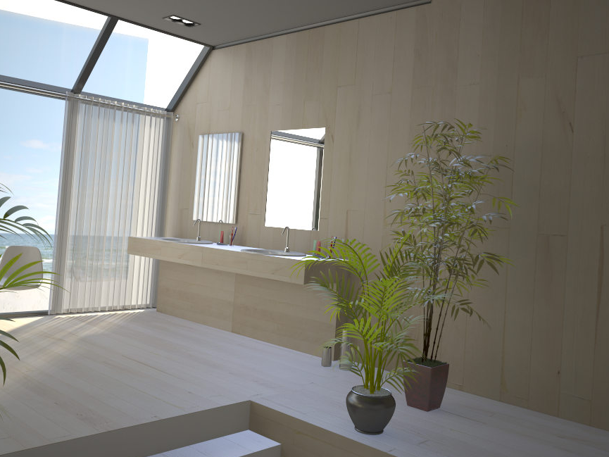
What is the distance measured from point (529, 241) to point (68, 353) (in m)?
3.24

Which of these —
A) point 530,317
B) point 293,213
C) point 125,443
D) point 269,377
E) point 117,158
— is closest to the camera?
point 125,443

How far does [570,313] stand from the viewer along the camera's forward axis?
12.5 feet

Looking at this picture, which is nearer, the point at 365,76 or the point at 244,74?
the point at 365,76

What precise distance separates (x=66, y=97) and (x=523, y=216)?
4132 mm

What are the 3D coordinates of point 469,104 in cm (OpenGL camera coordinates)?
(113, 86, -429)

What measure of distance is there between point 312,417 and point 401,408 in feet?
1.99

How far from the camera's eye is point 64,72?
50.2 ft

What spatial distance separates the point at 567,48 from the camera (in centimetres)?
385

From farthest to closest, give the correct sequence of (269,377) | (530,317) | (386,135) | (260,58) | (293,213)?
(260,58)
(293,213)
(386,135)
(269,377)
(530,317)

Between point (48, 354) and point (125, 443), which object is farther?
point (48, 354)

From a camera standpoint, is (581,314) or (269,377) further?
(269,377)

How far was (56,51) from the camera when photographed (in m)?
15.2

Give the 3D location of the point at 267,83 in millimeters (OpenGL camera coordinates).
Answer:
(-337, 1336, -5667)

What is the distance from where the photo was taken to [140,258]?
638cm

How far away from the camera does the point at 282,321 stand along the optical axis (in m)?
5.25

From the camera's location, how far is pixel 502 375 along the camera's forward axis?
13.4 feet

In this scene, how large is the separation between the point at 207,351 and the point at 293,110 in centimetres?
217

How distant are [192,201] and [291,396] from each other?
302cm

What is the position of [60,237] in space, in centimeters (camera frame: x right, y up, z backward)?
(-227, -8, -574)

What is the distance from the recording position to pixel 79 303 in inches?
235

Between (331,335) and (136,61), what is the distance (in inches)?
522

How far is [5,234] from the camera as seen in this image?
14.9m
